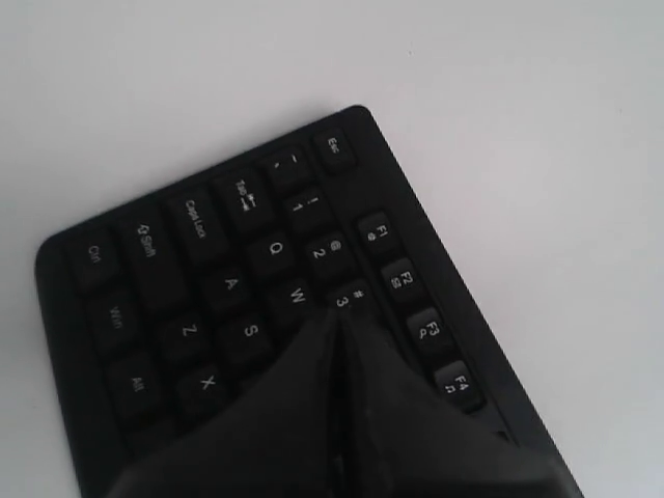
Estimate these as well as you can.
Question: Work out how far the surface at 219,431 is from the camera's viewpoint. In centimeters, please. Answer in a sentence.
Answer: The surface at 219,431 sits 6.5 centimeters from the camera.

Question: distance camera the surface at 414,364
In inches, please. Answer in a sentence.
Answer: The estimated depth of the surface at 414,364 from the camera is 6.7 inches.

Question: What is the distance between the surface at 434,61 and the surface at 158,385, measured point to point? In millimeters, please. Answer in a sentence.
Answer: The actual distance between the surface at 434,61 and the surface at 158,385 is close to 172 millimeters.

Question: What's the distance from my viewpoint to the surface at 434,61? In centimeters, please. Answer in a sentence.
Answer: In camera coordinates, the surface at 434,61 has a depth of 22.7 centimeters.

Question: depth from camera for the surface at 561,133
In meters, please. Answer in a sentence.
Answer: The surface at 561,133 lies at roughly 0.216 meters from the camera.

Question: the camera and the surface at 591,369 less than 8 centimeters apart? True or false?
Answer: False

